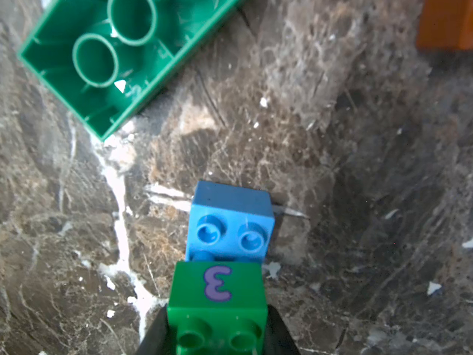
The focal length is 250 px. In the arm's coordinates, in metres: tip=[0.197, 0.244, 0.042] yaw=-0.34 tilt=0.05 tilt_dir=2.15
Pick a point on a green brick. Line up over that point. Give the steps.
Green brick: pixel (218, 291)
Going straight down, the gripper lands at: (215, 315)
Error right in the image: about 0.001 m
Error up in the image: about 0.019 m
Image right, in the arm's axes = (cos(yaw), sin(yaw)) = (cos(-0.34), sin(-0.34)) = (0.943, -0.333)
Image up, in the arm's axes = (-sin(yaw), cos(yaw)) = (0.333, 0.943)
Move = error right * image right + error up * image up = 0.001 * (0.943, -0.333) + 0.019 * (0.333, 0.943) = (0.007, 0.018) m
Goal = tip + move = (0.197, 0.244) + (0.007, 0.018) = (0.204, 0.262) m
Distance to move = sqrt(0.007^2 + 0.018^2) = 0.019 m
Lined up to begin with (within 0.02 m)? 0.019 < 0.02, so yes
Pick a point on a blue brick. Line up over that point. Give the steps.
Blue brick: pixel (230, 221)
Going straight down, the gripper lands at: (215, 315)
Error right in the image: about 0.005 m
Error up in the image: about 0.031 m
Image right, in the arm's axes = (cos(yaw), sin(yaw)) = (cos(-0.34), sin(-0.34)) = (0.943, -0.333)
Image up, in the arm's axes = (-sin(yaw), cos(yaw)) = (0.333, 0.943)
Move = error right * image right + error up * image up = 0.005 * (0.943, -0.333) + 0.031 * (0.333, 0.943) = (0.015, 0.028) m
Goal = tip + move = (0.197, 0.244) + (0.015, 0.028) = (0.212, 0.272) m
Distance to move = sqrt(0.015^2 + 0.028^2) = 0.032 m
Lined up to begin with (within 0.02 m)? 0.032 >= 0.02, so no
